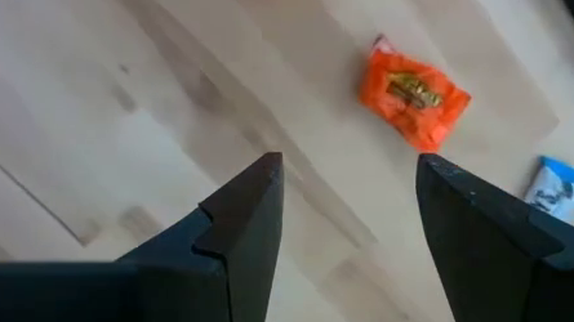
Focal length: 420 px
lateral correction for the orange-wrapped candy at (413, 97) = right
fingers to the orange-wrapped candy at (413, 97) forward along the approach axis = 6.5 in
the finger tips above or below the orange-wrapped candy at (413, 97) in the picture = below
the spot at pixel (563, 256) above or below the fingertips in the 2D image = below
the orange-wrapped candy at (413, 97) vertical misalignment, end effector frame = 1.4 in down
